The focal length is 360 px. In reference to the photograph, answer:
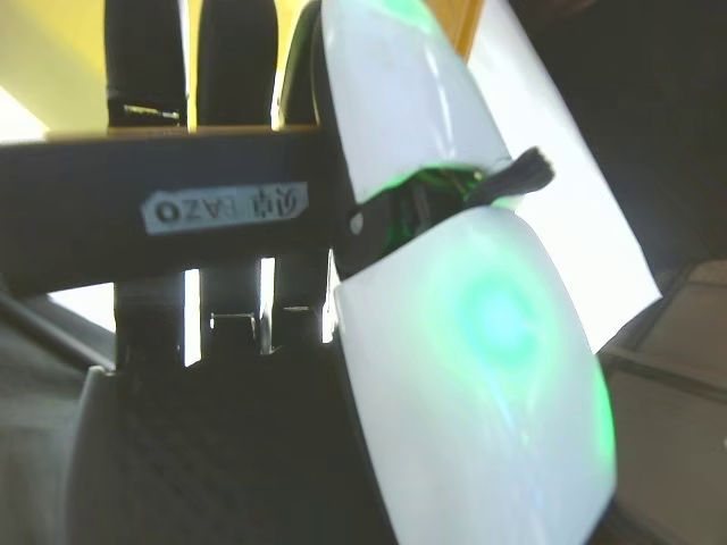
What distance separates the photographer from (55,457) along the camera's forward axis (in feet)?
1.295

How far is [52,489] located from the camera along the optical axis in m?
0.383

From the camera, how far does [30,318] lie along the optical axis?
1.395 feet
